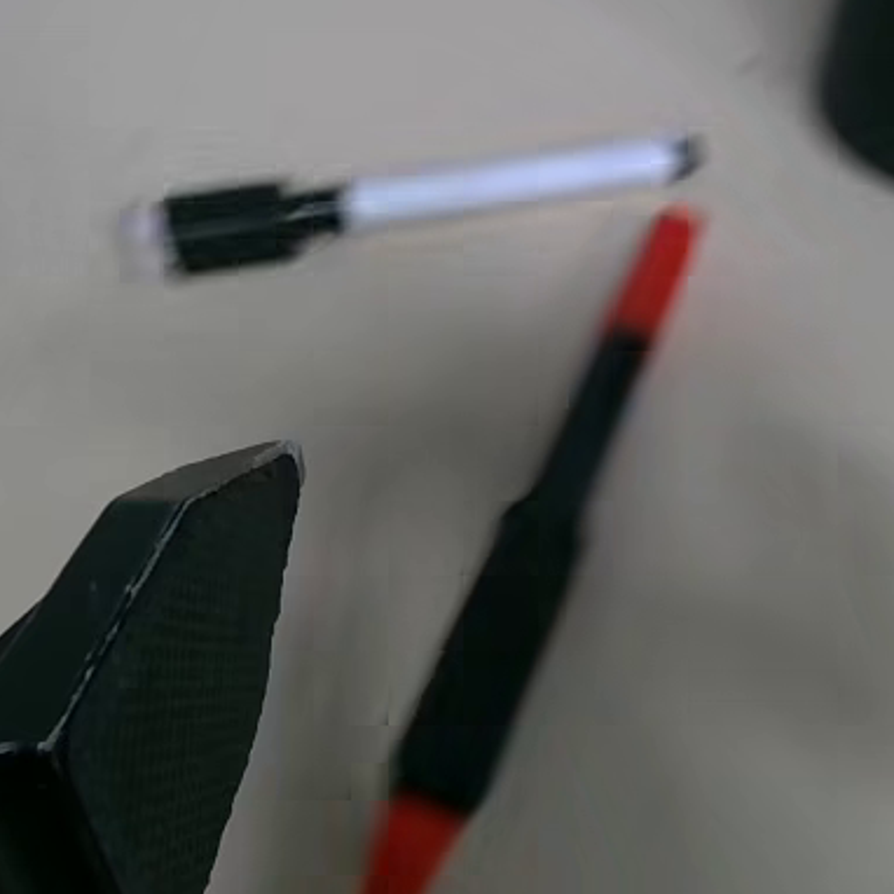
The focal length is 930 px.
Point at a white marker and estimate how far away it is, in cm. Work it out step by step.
Location: (260, 223)
Edge pixels: (122, 244), (700, 155)
Apparent span = √((700 − 122)² + (244 − 155)²) = 585 px
Physical span ≈ 11.2 cm
Distance = focal length × physical span ÷ apparent span = 930 × 11.2 ÷ 585 = 17.8 cm
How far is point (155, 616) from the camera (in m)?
0.066
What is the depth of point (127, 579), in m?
0.066
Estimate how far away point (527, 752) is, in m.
0.119
